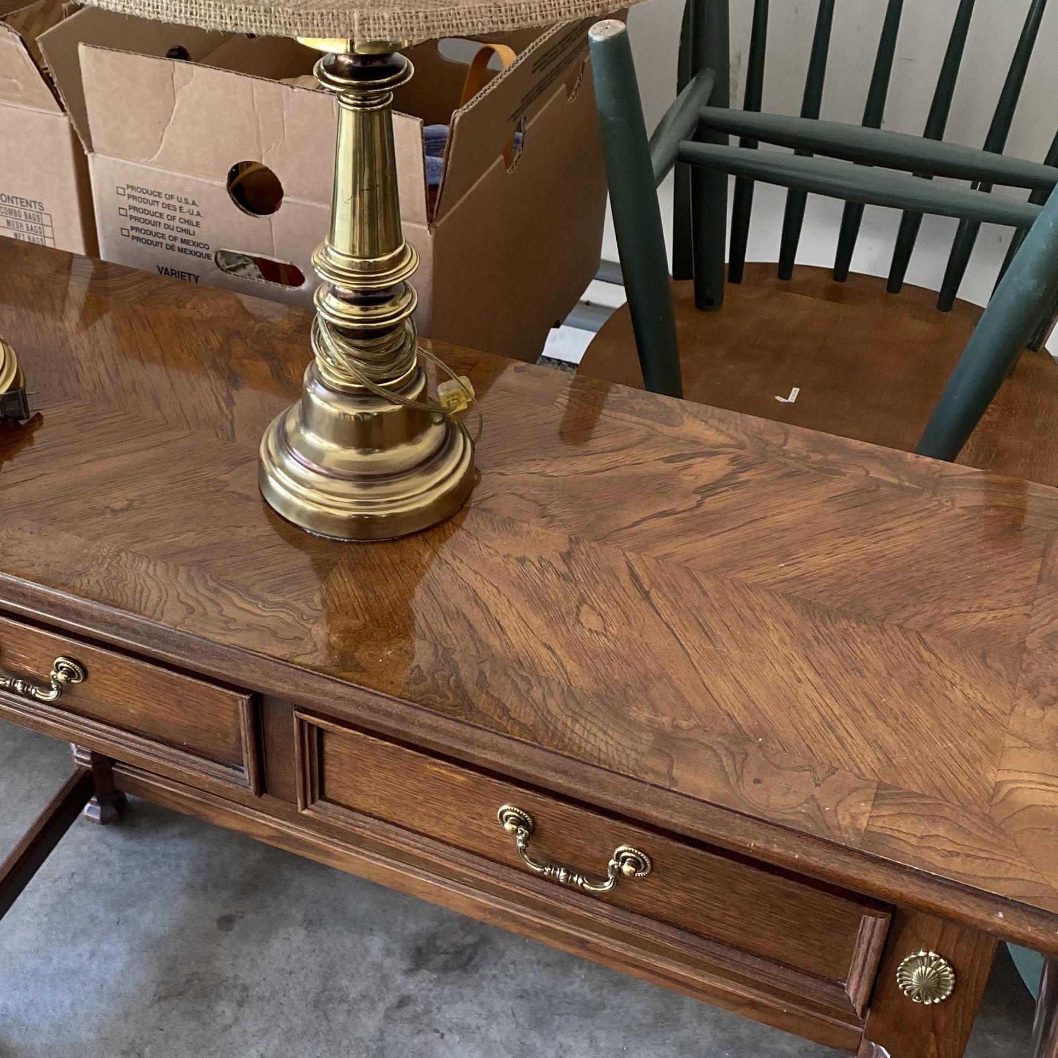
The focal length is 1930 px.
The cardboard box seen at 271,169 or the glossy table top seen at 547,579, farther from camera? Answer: The cardboard box.
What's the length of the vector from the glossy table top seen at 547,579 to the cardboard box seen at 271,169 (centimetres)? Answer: Approx. 50 cm.
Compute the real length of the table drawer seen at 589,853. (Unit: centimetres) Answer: Approx. 42 cm.
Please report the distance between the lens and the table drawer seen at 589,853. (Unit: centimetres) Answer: Approx. 134 cm.
